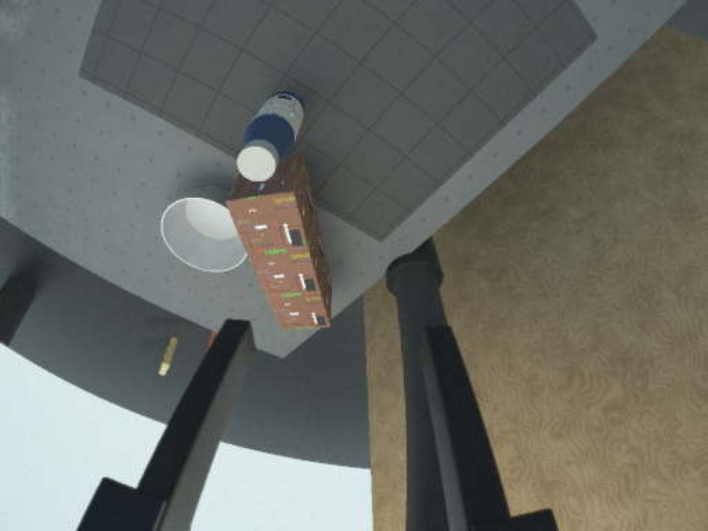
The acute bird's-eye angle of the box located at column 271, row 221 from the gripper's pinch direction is 84°.
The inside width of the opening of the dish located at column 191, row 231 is 117 millimeters.
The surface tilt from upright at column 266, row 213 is 90°.
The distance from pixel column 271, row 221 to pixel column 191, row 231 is 176 millimeters.
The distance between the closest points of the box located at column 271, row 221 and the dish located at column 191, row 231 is 5 millimeters.
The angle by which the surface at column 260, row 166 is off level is 0°.
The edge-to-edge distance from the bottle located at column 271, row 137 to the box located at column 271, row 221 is 35 millimeters.
